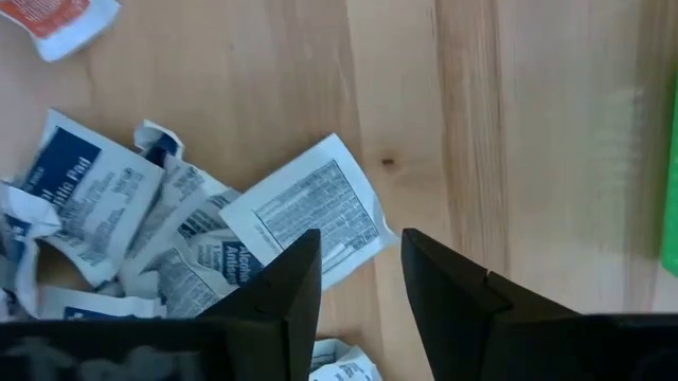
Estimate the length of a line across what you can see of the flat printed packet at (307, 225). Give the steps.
Real size ≈ 5.2 cm
Edge pixels: (259, 260), (369, 181)
Size in pixels = √((369 - 259)² + (260 - 181)²) = 135 px
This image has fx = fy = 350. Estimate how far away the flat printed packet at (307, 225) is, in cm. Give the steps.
Depth = focal length · real size / size in pixels = 350 · 5.2 / 135 = 13.5 cm
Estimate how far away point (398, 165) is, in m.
0.133
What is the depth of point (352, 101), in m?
0.126
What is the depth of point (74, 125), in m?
0.113
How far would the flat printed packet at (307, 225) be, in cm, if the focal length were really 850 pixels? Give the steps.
Depth = focal length · real size / size in pixels = 850 · 5.2 / 135 = 32.7 cm
